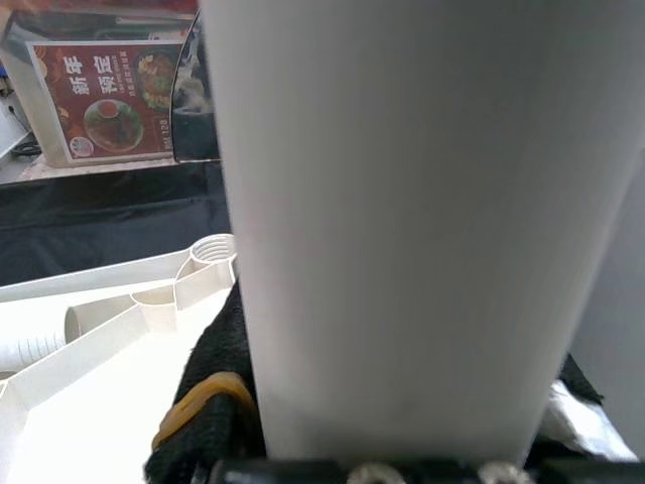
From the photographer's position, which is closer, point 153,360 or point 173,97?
point 153,360

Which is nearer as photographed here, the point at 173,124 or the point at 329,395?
the point at 329,395

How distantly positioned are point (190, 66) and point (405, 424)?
2.260ft

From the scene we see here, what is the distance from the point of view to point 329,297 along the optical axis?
0.178 ft

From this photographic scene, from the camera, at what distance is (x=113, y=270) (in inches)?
14.73

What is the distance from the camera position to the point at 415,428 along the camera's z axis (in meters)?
0.061

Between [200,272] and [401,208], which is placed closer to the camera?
[401,208]

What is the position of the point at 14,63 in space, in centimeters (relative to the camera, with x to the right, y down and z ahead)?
(-45.3, -25.3, 59.7)

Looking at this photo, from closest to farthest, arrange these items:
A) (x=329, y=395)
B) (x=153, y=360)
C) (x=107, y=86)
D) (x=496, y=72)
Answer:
(x=496, y=72) < (x=329, y=395) < (x=153, y=360) < (x=107, y=86)

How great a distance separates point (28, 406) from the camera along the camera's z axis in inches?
10.74

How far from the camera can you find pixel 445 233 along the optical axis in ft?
0.155

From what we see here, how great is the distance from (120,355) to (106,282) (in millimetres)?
84

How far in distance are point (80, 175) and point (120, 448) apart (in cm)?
50.3

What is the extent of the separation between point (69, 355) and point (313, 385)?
30.3 cm

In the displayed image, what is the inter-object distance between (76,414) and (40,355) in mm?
57

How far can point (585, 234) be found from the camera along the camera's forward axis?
0.164 ft

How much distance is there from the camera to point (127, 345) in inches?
12.53

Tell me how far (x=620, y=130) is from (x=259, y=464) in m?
0.061

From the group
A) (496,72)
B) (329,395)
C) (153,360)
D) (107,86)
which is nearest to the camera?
(496,72)

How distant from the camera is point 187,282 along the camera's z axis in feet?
1.179

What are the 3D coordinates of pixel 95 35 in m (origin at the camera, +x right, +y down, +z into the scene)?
(-0.335, -0.293, 0.596)

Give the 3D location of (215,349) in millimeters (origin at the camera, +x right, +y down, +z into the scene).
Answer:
(-19, 19, 70)

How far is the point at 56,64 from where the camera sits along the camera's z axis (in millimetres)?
595
